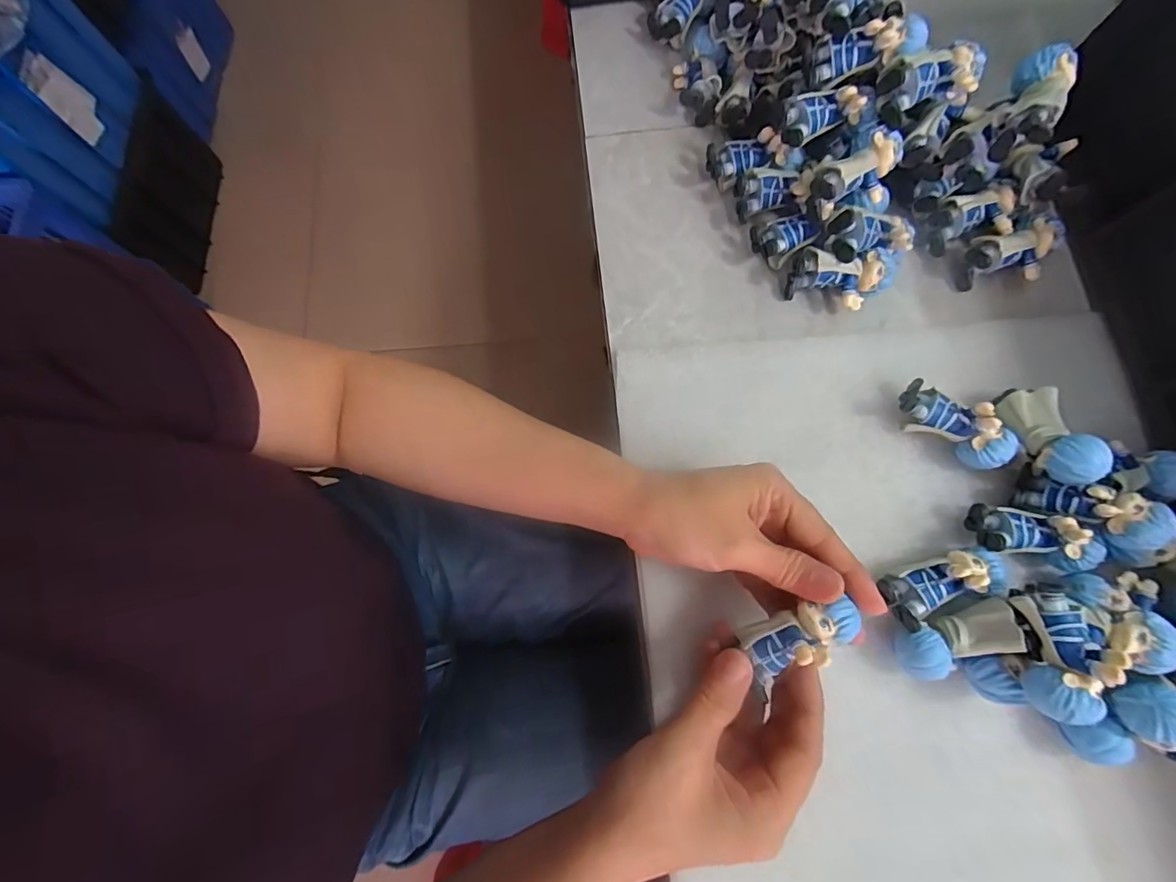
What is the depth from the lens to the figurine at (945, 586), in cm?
26.9
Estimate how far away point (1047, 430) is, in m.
0.27
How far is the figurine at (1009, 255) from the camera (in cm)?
31.1
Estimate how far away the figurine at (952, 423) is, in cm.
28.7
